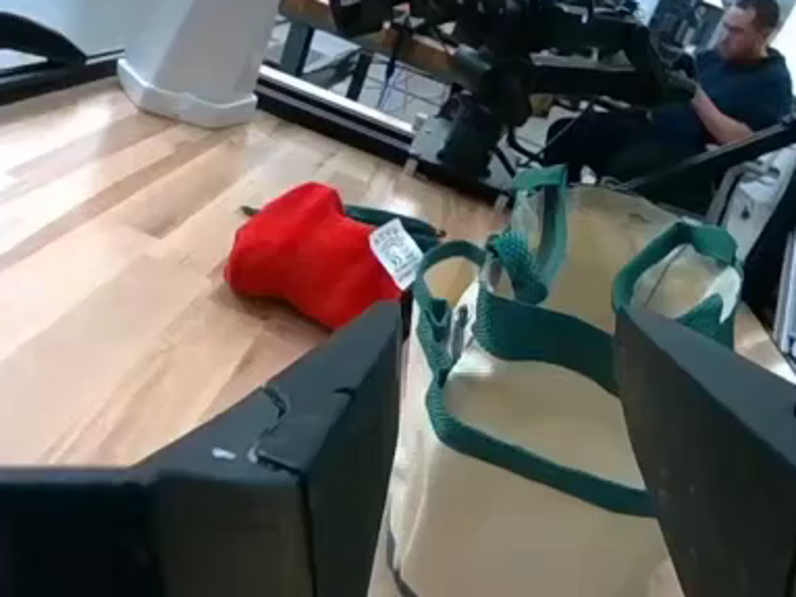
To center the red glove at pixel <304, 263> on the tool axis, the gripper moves 4 in left and 4 in down.
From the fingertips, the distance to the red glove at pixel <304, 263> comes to 12 in.
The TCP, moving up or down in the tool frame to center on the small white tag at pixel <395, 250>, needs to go 4 in down.
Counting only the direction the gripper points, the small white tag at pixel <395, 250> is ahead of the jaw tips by 10 in.
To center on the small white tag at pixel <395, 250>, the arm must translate left.
